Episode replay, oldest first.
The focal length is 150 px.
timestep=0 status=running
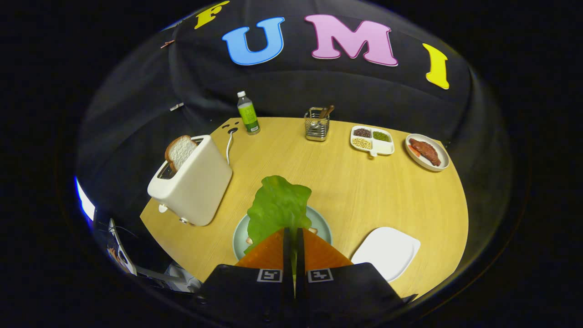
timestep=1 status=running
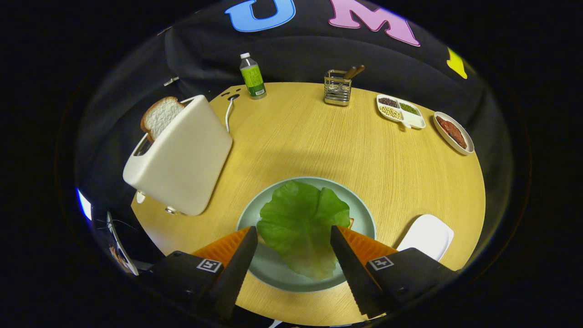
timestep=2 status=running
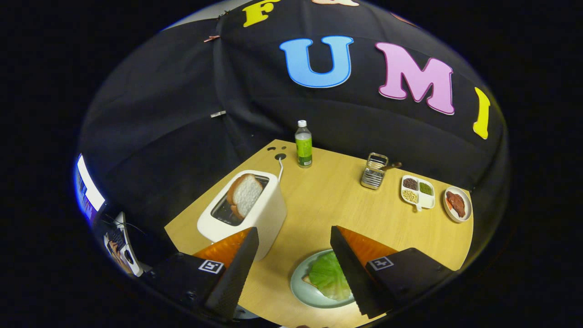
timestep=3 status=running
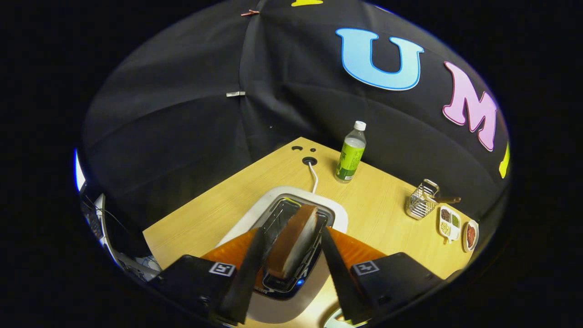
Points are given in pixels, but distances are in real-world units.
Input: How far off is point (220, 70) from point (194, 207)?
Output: It comes to 647 mm.
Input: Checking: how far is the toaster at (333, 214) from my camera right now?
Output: 175 mm, roughly.
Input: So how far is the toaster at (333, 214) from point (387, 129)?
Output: Straight line: 475 mm.
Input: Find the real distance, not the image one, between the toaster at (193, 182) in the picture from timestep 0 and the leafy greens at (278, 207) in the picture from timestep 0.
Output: Best guess: 233 mm.
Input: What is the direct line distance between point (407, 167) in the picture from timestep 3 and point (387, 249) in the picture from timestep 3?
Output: The distance is about 390 mm.
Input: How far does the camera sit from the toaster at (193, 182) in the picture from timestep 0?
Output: Somewhere near 272 mm.
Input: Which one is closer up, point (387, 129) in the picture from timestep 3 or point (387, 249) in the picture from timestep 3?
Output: It looks like point (387, 249) in the picture from timestep 3 is nearer.
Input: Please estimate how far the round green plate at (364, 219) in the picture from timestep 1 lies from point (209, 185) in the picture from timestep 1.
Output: Around 283 mm.
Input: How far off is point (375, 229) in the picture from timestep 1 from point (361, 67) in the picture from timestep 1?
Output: About 367 mm apart.
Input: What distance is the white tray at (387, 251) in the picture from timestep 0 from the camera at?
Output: Maybe 224 mm.
